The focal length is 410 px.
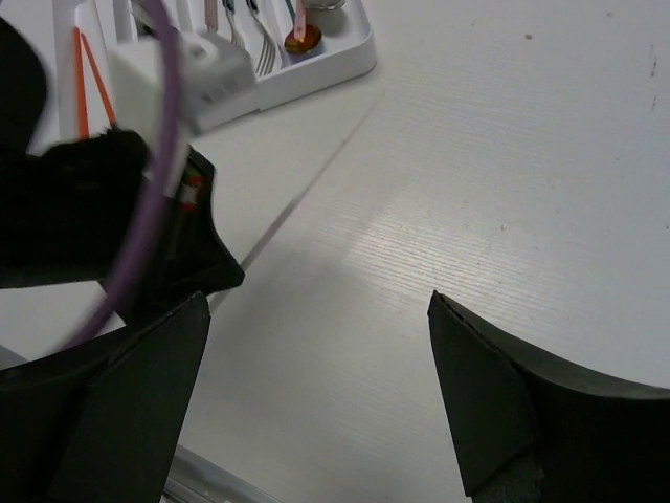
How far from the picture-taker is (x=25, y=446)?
0.062m

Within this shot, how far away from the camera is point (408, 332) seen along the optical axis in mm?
352

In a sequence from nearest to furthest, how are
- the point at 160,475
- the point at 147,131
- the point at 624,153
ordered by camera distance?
the point at 160,475, the point at 147,131, the point at 624,153

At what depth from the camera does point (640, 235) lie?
1.086 ft

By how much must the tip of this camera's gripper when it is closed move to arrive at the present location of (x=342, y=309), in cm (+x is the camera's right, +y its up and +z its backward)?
(1.3, -3.0, -22.0)

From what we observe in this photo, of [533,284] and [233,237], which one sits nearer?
[533,284]

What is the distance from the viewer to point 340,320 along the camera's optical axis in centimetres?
36.7

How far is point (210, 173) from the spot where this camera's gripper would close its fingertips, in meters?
0.105

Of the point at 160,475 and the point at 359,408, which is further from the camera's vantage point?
the point at 359,408

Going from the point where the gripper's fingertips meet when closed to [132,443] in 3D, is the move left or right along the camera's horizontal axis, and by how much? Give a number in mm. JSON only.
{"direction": "left", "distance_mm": 41}

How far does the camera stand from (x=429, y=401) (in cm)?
33.4

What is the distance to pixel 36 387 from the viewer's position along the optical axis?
65 millimetres

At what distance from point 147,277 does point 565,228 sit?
0.324m

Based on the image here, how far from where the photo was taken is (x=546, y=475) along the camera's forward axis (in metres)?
0.070

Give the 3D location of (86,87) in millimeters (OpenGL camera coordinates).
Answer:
(-310, 212, -504)

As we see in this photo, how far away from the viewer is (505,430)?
3.30 inches

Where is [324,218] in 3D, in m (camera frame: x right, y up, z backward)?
(-0.011, 0.038, -0.395)

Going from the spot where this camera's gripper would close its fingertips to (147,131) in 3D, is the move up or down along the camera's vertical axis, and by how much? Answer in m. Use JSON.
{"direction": "up", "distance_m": 0.077}

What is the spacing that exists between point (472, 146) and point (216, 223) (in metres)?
0.262

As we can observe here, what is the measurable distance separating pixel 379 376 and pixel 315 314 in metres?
0.078

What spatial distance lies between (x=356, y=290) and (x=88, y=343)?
0.286 m

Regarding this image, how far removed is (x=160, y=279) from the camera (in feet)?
0.717

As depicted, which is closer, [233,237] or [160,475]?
[160,475]

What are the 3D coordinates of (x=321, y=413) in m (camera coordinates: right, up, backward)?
(-0.012, -0.133, -0.351)

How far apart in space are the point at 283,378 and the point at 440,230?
19.3cm

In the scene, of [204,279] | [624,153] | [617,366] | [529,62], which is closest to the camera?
[204,279]

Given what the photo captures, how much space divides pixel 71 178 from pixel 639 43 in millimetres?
467
